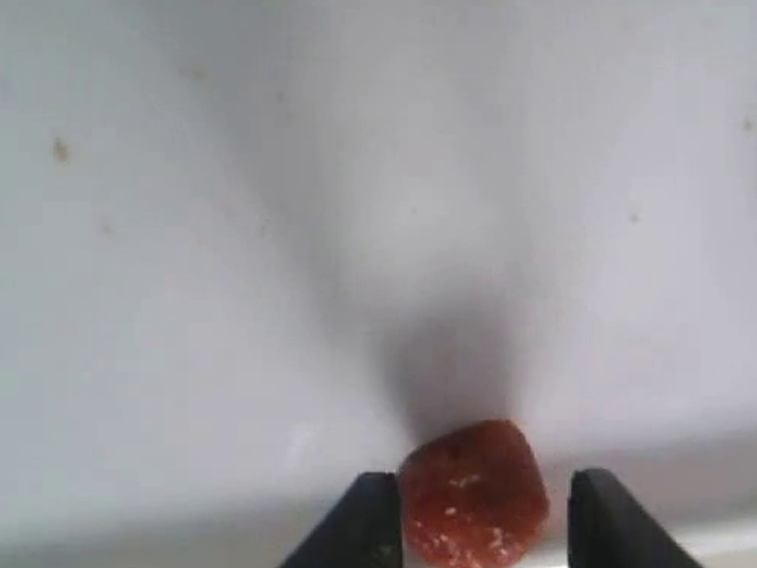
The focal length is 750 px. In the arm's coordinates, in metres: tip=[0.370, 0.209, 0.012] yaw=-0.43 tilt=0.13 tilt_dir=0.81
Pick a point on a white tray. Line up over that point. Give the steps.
White tray: pixel (320, 226)
Spot straight below the gripper: (485, 511)
Offset right in the image: about -0.029 m
Offset up in the image: about 0.046 m
Image right, in the arm's axes = (cos(yaw), sin(yaw)) = (cos(-0.43), sin(-0.43)) = (0.909, -0.417)
Image up, in the arm's axes = (-sin(yaw), cos(yaw)) = (0.417, 0.909)
Move = offset right * image right + offset up * image up = -0.029 * (0.909, -0.417) + 0.046 * (0.417, 0.909) = (-0.007, 0.054) m
Target = tip + move = (0.370, 0.209) + (-0.007, 0.054) = (0.363, 0.263) m
Length of the move = sqrt((-0.007)^2 + 0.054^2) = 0.054 m
Already lined up (within 0.02 m)? 0.054 >= 0.02, so no
